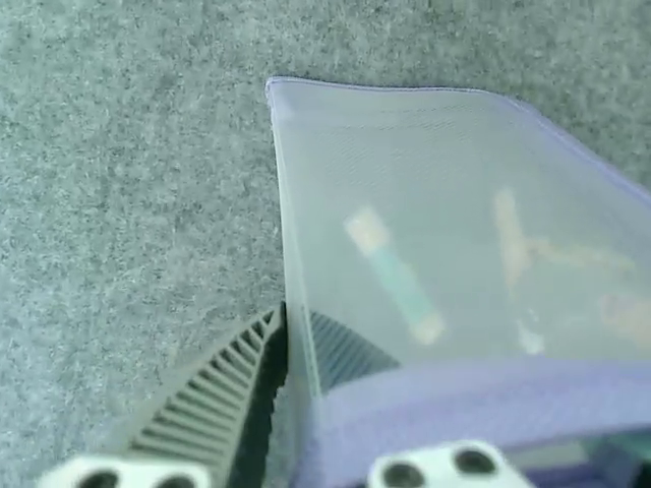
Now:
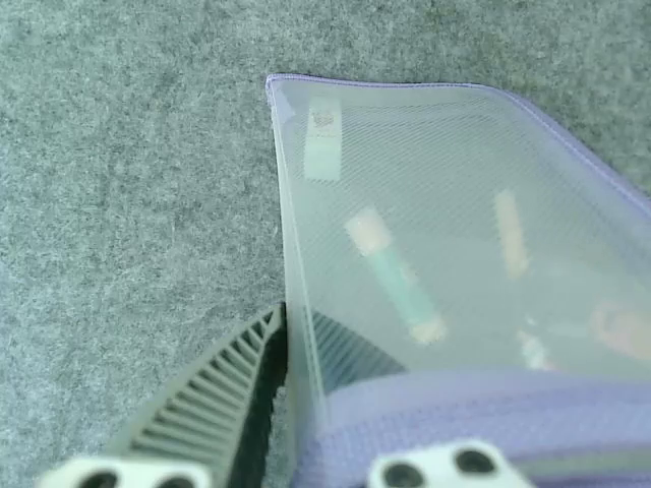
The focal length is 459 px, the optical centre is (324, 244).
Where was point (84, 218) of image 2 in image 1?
[85, 220]
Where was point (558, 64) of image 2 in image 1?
[556, 63]
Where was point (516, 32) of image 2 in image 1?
[513, 31]
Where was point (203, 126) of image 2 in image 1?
[203, 128]
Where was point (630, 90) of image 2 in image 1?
[627, 89]
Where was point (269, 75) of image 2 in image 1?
[268, 78]
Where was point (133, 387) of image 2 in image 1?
[135, 388]
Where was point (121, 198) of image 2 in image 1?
[121, 200]
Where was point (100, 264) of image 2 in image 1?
[100, 266]
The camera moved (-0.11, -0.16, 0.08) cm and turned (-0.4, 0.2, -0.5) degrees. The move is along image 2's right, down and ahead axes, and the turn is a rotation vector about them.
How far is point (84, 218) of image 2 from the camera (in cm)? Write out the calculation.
Match in image 1: (85, 220)
Lens distortion: small
With the camera's turn undone = (85, 220) rotated by (0.4, -0.2, 0.5) degrees = (83, 215)
Shift in y = 215 - 218 = -3 px, too small to triangulate
Estimated depth ≈ 23.6 cm
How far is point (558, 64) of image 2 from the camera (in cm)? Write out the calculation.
Match in image 1: (556, 63)
Lens distortion: small
With the camera's turn undone = (556, 63) rotated by (0.4, -0.2, 0.5) degrees = (556, 62)
Shift in x = 556 - 558 = -2 px, too small to triangulate
Estimated depth ≈ 25.8 cm
